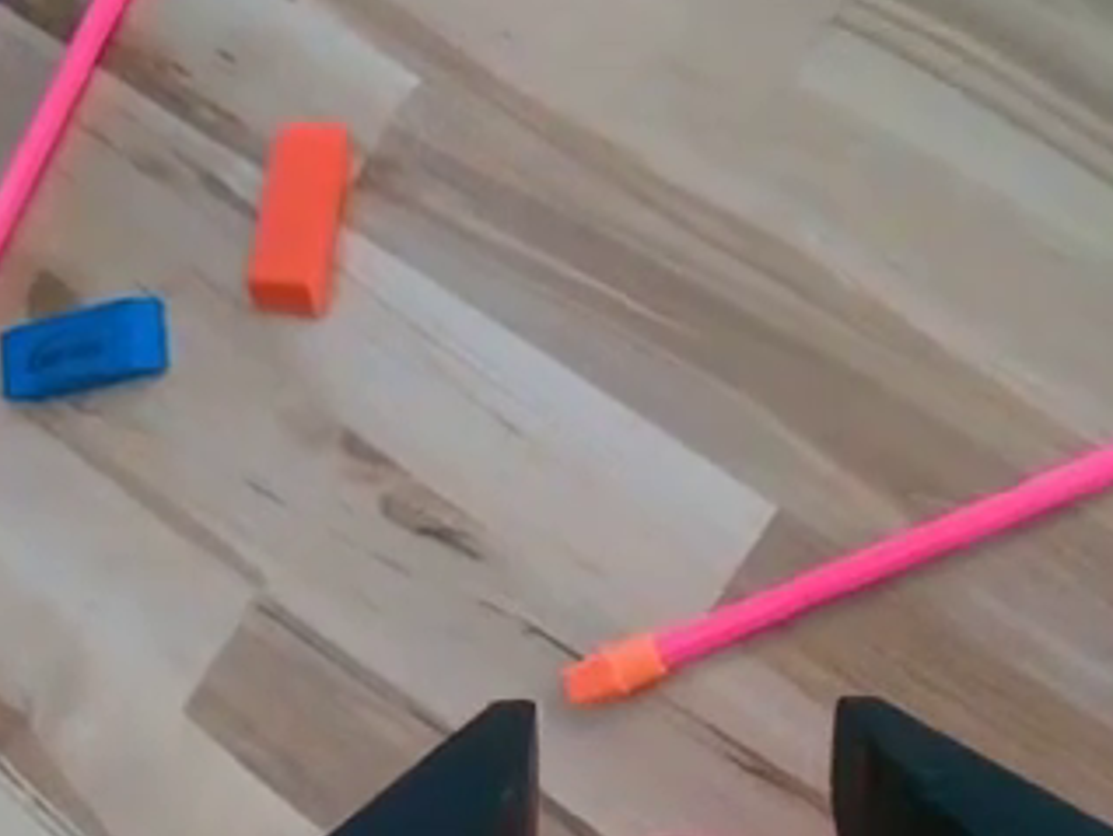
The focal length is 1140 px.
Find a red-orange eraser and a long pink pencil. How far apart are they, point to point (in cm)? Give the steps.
Red-orange eraser: at (309, 162), depth ≈ 30.4 cm
Long pink pencil: at (635, 659), depth ≈ 26.6 cm
Offset across the image ≈ 15.6 cm
Depth offset = 30.4 − 26.6 = 3.8 cm
Total distance = √(offset across the image² + depth offset²) = √(15.6² + 3.8²) = 16.1 cm
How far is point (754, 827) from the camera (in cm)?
26.2
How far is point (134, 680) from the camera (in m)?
0.31
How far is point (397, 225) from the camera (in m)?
0.30
